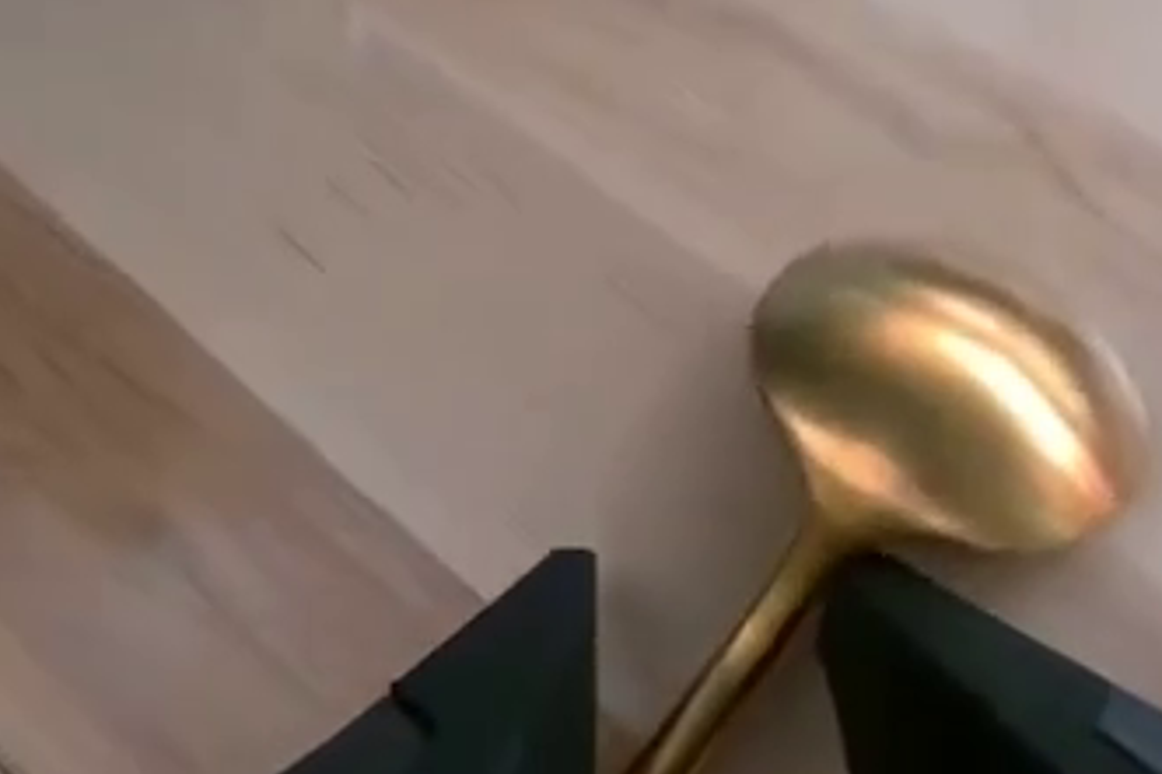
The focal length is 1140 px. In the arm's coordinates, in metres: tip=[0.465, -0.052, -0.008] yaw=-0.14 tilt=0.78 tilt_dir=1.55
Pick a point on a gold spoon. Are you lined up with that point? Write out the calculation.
Gold spoon: pixel (918, 453)
Where the gripper would land if lowered vertically: (737, 593)
Offset right in the image ≈ 0.018 m
Offset up in the image ≈ 0.011 m
Image right, in the arm's axes = (cos(yaw), sin(yaw)) = (cos(-0.14), sin(-0.14)) = (0.990, -0.140)
Image up, in the arm's axes = (-sin(yaw), cos(yaw)) = (0.140, 0.990)
Move = offset right × image right + offset up × image up = 0.018 × (0.990, -0.140) + 0.011 × (0.140, 0.990) = (0.019, 0.008) m
Goal = tip + move = (0.465, -0.052) + (0.019, 0.008) = (0.484, -0.044) m
Length of the move = √(0.019² + 0.008²) = 0.021 m
Lined up (within 0.02 m)? 0.021 ≥ 0.02, so no
